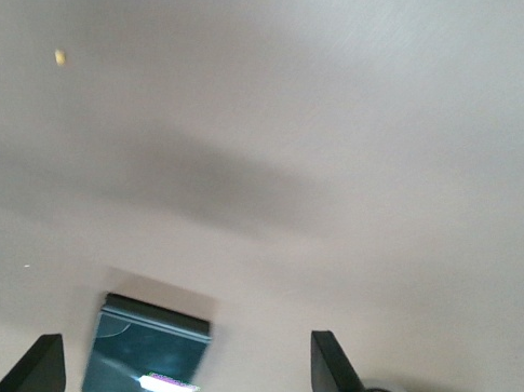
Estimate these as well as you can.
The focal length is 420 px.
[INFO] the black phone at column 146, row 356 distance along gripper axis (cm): 10
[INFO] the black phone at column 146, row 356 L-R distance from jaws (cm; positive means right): -3
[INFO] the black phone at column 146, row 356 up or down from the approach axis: down
